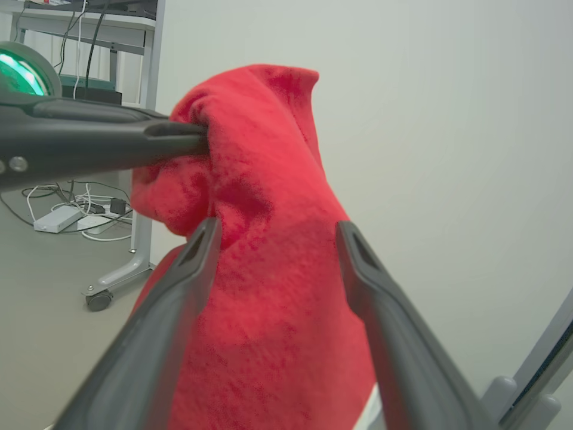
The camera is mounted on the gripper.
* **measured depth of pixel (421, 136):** 52 centimeters
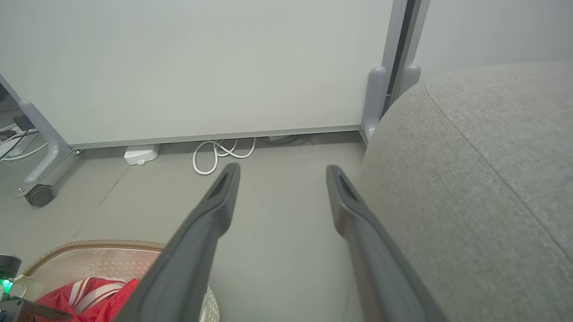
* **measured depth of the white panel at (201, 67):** 51 centimeters
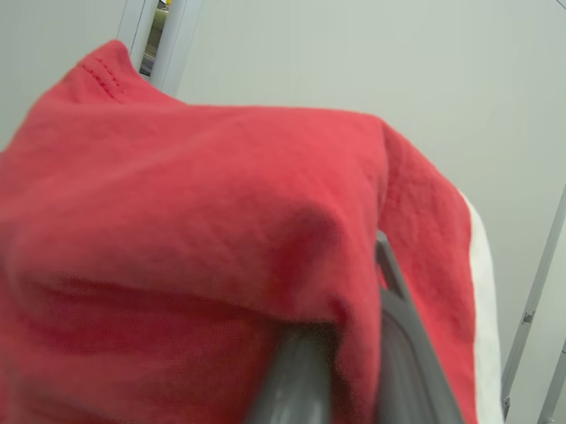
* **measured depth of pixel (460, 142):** 74 centimeters
